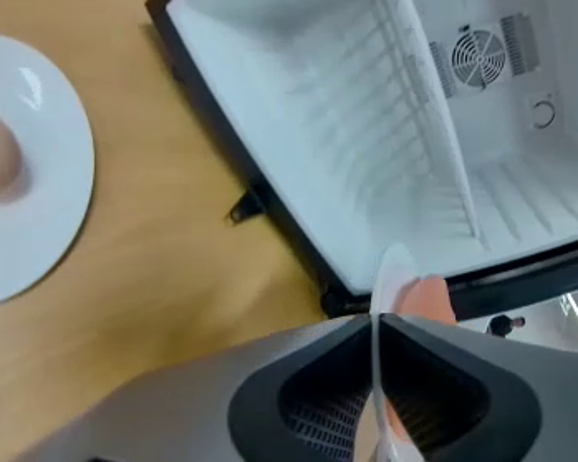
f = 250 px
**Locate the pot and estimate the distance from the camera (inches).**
There isn't a pot in this view.

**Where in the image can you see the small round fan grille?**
<472, 57>

